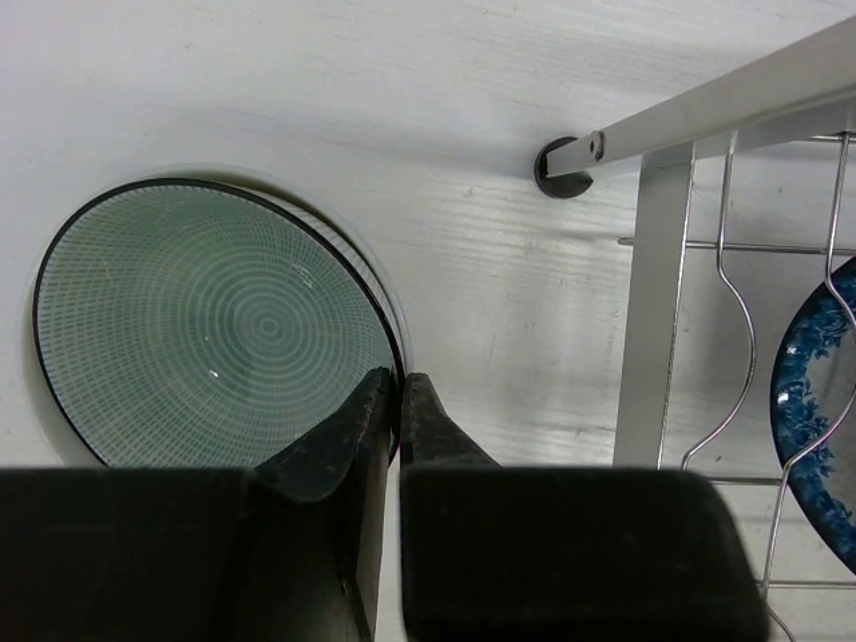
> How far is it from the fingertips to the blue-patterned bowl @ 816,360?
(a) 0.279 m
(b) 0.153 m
(b) 0.153 m
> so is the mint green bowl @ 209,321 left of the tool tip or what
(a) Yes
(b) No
(a) Yes
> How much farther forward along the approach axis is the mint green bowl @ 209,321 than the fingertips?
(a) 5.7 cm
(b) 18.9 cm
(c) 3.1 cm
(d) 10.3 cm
(c) 3.1 cm
